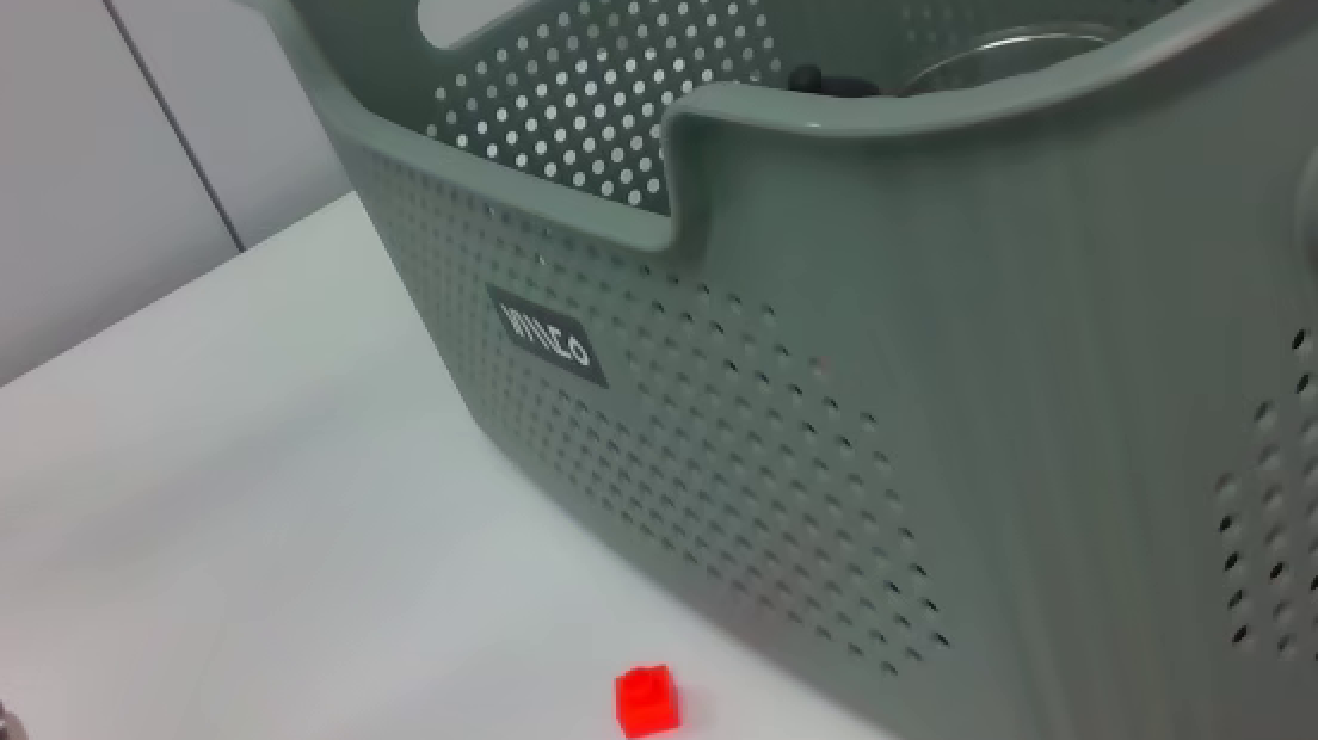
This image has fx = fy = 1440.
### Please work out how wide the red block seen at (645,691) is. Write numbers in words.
seventeen millimetres

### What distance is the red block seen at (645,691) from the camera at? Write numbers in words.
three hundred ninety-six millimetres

